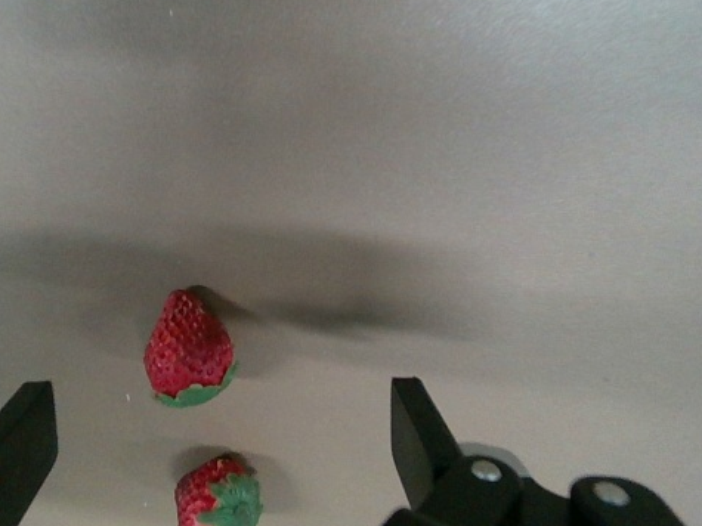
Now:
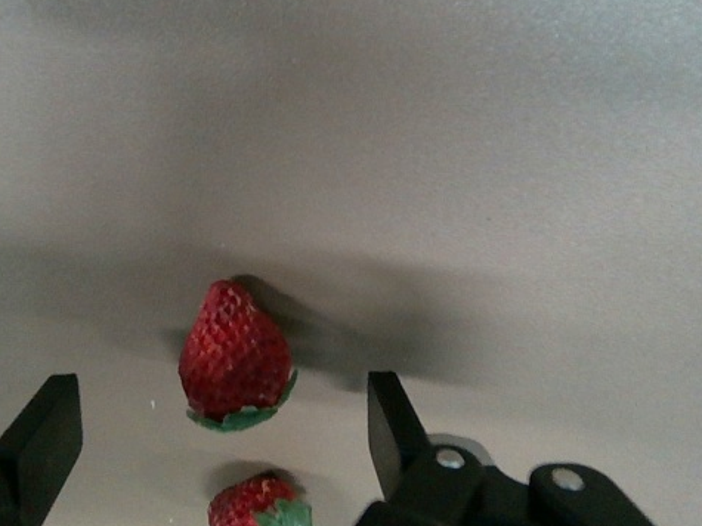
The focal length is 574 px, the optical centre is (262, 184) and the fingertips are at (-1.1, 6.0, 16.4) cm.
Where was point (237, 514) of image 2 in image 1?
[195, 486]
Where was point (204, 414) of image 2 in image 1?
[162, 392]
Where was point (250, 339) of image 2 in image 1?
[198, 333]
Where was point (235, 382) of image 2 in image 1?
[185, 366]
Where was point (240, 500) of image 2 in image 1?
[198, 475]
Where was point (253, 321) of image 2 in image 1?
[201, 320]
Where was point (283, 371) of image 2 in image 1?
[224, 356]
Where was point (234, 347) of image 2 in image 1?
[185, 340]
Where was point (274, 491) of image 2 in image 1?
[226, 467]
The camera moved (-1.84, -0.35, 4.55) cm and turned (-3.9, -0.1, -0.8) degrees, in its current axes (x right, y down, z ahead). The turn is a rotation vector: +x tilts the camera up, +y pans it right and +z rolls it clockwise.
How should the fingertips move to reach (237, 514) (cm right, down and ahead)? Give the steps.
Same point in image 1: (195, 486)
Lens distortion: small
With the camera's turn undone = (195, 486) rotated by (3.9, 0.1, 0.8) degrees = (194, 437)
Shift in y = 437 - 514 = -77 px
Pixels from centre = 437 - 184 = 253 px
Depth = (focal length * move down - pixels from centre * move ahead) / shift = (574 * (-0.35) - 253 * 4.55) / (-77) = (-200.9 - 1151.15) / (-77) = -1352.05 / (-77) = 17.6 cm
Right of the camera = (x - centre x) * depth / focal length = (237 - 262) * 17.6 / 574 = -0.8 cm
Down from the camera = (y - centre y) * depth / focal length = (514 - 184) * 17.6 / 574 = 10.1 cm
From the fingertips = (right, down, depth) - fingertips = (-0.8, 10.1, 17.6) - (-1.1, 6.0, 16.4) = (0.3, 4.1, 1.2) cm
If I closed now, would that point be between the fingertips? no
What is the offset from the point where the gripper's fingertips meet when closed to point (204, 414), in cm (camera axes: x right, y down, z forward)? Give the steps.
Same point in image 1: (162, 392)
Lens distortion: small
With the camera's turn undone = (162, 392) rotated by (3.9, 0.1, 0.8) degrees = (163, 347)
Shift in y = 347 - 414 = -67 px
Pixels from centre = 347 - 184 = 163 px
Depth = (focal length * move down - pixels from centre * move ahead) / shift = (574 * (-0.35) - 163 * 4.55) / (-67) = (-200.9 - 741.65) / (-67) = -942.55 / (-67) = 14.1 cm
Right of the camera = (x - centre x) * depth / focal length = (204 - 262) * 14.1 / 574 = -1.4 cm
Down from the camera = (y - centre y) * depth / focal length = (414 - 184) * 14.1 / 574 = 5.6 cm
From the fingertips = (right, down, depth) - fingertips = (-1.4, 5.6, 14.1) - (-1.1, 6.0, 16.4) = (-0.3, -0.4, -2.3) cm
If I closed now, would that point be between the fingertips? yes
